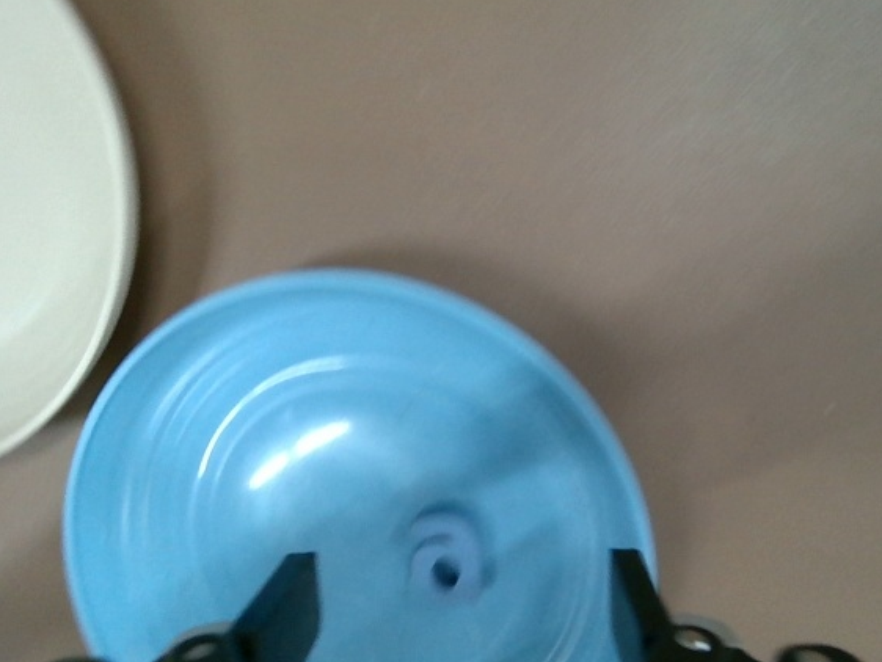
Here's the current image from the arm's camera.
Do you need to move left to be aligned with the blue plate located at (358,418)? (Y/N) Y
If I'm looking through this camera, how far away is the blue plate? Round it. 21 centimetres
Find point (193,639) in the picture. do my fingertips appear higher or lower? Higher
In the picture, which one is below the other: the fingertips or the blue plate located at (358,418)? The fingertips
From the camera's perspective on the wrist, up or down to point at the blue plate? Up
